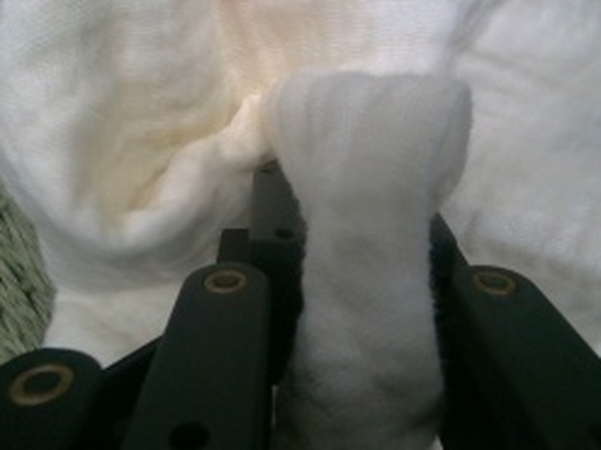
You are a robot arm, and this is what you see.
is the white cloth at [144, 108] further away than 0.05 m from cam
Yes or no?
Yes.
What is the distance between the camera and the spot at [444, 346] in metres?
0.079 m.
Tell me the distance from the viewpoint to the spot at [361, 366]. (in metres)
0.075 m.
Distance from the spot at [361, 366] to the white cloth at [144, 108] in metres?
0.066 m.
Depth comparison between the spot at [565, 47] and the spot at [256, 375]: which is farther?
The spot at [565, 47].
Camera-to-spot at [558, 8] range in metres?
0.109 m.
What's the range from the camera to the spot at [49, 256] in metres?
0.115 m.
